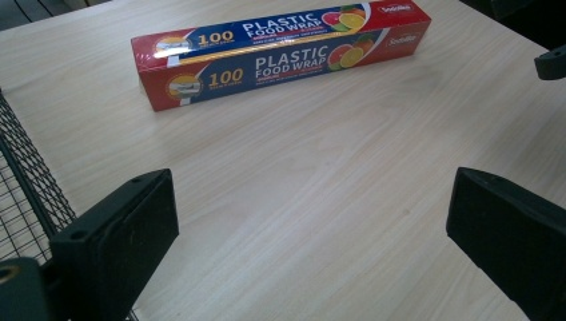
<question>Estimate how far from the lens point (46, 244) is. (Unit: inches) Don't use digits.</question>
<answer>eight inches</answer>
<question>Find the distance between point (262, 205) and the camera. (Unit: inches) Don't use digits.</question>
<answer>ten inches</answer>
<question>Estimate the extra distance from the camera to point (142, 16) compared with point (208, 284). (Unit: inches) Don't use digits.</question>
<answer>six inches</answer>
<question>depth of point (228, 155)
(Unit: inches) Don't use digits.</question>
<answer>eleven inches</answer>
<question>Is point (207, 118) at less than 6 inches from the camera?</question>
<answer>nope</answer>
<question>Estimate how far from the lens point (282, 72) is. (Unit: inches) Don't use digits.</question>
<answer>twelve inches</answer>
